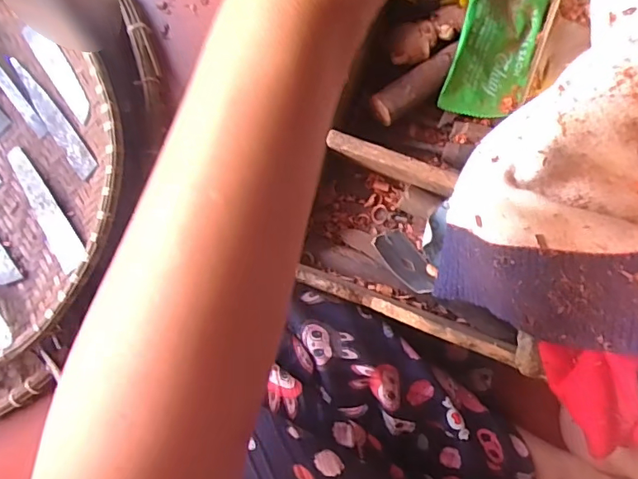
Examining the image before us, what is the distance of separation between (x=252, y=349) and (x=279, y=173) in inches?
2.75

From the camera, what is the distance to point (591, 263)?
0.786 ft

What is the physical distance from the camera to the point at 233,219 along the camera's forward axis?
0.494ft

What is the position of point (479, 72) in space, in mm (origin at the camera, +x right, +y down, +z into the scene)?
(117, -122, 365)

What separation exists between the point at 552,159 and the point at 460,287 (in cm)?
10.1

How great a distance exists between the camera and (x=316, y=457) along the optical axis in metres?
0.28

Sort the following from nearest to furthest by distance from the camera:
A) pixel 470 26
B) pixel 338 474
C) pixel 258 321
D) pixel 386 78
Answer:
pixel 258 321 < pixel 338 474 < pixel 470 26 < pixel 386 78

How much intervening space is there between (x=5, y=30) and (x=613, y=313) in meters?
0.51

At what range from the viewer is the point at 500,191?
0.26m

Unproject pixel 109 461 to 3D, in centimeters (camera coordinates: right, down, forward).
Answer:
(-6.8, 7.2, 16.2)

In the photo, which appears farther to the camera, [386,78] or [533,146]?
[386,78]

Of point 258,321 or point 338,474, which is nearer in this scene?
point 258,321

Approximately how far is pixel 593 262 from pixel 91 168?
14.47 inches

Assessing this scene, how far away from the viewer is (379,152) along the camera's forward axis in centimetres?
33.1

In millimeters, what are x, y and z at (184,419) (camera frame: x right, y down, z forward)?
(-46, 61, 170)

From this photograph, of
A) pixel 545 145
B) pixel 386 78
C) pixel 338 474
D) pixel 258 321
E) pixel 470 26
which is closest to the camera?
pixel 258 321

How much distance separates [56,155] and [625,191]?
410 millimetres

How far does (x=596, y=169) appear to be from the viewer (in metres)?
0.25

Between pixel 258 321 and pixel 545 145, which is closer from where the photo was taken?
pixel 258 321

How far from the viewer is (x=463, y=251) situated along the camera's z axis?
1.005ft

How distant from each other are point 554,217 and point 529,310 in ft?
0.18

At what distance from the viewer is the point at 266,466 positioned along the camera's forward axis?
0.28 m

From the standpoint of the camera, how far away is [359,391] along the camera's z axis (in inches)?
12.01
